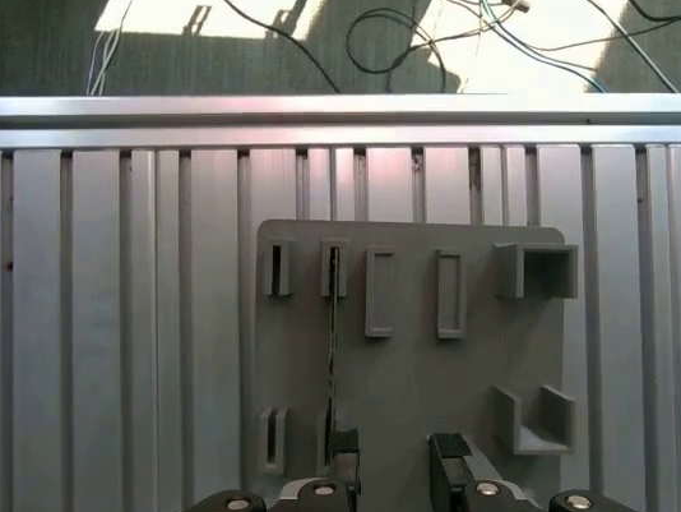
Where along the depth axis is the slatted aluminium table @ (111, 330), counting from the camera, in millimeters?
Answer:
343 millimeters
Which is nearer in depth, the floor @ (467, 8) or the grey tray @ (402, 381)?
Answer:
The grey tray
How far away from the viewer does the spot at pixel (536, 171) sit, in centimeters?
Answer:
34.8 centimeters
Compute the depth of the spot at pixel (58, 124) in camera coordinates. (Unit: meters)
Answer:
0.352 meters
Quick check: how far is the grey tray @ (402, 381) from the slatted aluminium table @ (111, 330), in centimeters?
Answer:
19.7 centimeters
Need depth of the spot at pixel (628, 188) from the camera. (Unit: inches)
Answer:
13.5 inches
